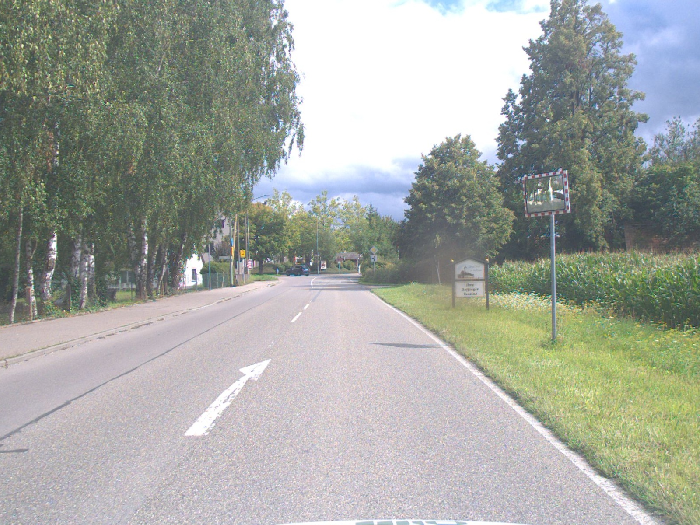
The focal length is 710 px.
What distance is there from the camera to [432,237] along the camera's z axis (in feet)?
159

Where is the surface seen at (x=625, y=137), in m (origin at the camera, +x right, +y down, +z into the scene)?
(22.45, -9.70, 56.67)

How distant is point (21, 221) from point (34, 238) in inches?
26.6

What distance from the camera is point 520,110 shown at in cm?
6016

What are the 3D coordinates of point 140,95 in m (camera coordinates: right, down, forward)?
(-5.44, -4.15, 18.55)

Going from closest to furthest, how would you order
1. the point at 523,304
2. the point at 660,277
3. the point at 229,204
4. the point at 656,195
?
1. the point at 660,277
2. the point at 523,304
3. the point at 229,204
4. the point at 656,195

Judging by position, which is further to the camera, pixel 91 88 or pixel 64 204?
pixel 64 204

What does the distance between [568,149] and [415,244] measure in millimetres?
14497

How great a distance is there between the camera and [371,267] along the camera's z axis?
243 ft

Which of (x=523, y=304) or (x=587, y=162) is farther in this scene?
(x=587, y=162)

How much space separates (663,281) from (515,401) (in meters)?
12.8

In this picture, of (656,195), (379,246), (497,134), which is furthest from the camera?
(379,246)

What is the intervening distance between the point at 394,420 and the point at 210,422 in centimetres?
175

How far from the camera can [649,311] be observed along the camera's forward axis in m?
19.4

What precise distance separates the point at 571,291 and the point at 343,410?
20.3 m

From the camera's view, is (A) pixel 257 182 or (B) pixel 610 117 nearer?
(A) pixel 257 182

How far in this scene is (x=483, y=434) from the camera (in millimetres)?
6216

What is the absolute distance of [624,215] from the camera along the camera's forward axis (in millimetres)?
57248

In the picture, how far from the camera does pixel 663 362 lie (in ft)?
34.2

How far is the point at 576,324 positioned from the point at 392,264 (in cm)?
5838

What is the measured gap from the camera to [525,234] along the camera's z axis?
6674 centimetres

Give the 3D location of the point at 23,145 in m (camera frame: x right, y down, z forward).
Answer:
(-6.35, -2.17, 14.00)

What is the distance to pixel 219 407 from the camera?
7529mm
